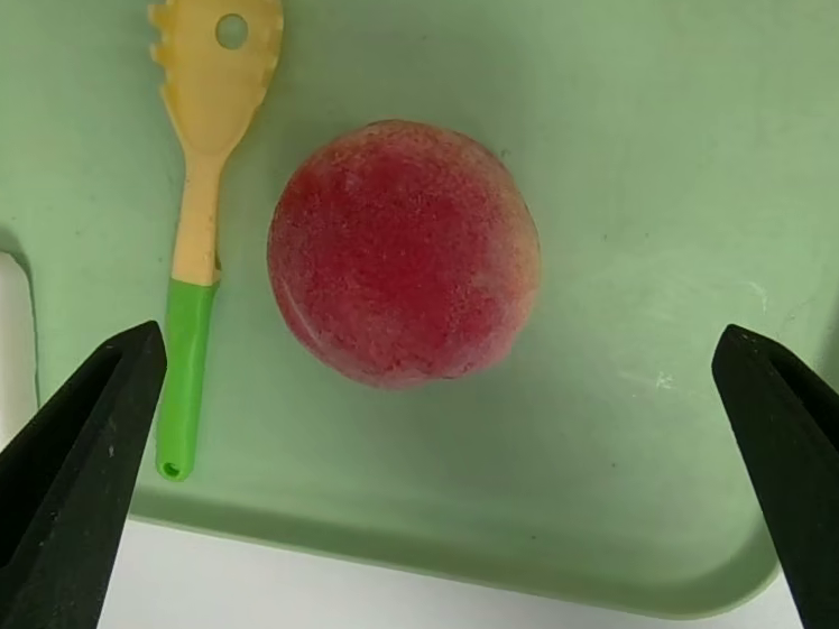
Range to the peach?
Looks like 16.4 centimetres.
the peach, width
Something like 6.7 centimetres.
